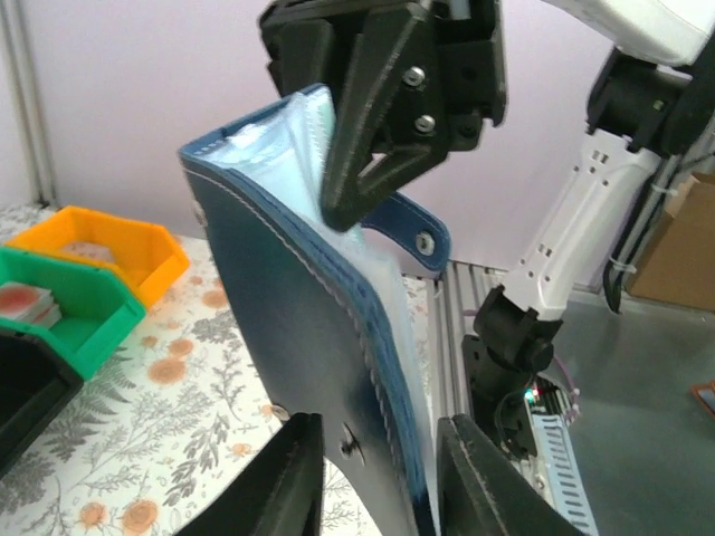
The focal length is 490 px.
Operator: I'm checking: the surface at x=479, y=44 further than 10 cm from the camera?
A. No
B. Yes
Robot: B.
Operator: Find the distance between the surface at x=30, y=121 and the camera.
A. 163.5 cm
B. 79.4 cm
C. 336.7 cm
Robot: B.
Operator: In terms of depth, which comes first from the camera: the surface at x=560, y=209 or the surface at x=371, y=192?
A. the surface at x=371, y=192
B. the surface at x=560, y=209
Robot: A.
Operator: The surface at x=488, y=402 closer than 100 cm to the lens?
A. No
B. Yes
Robot: B.
Operator: Which is at less depth: the surface at x=187, y=257 or the surface at x=484, y=69?
A. the surface at x=187, y=257
B. the surface at x=484, y=69
Robot: B.
Operator: What's the as-the-crow-flies distance from the surface at x=484, y=69 to the surface at x=479, y=44? (in cm)
Robot: 1.0 cm
